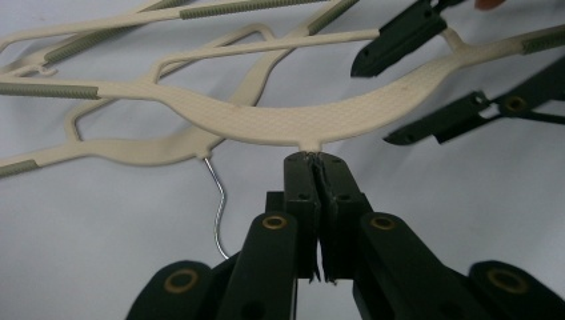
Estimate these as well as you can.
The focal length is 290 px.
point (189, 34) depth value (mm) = 209
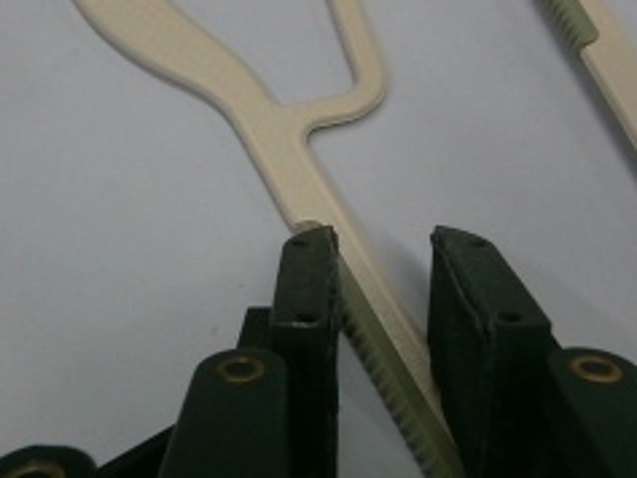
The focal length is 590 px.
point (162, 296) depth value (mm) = 99
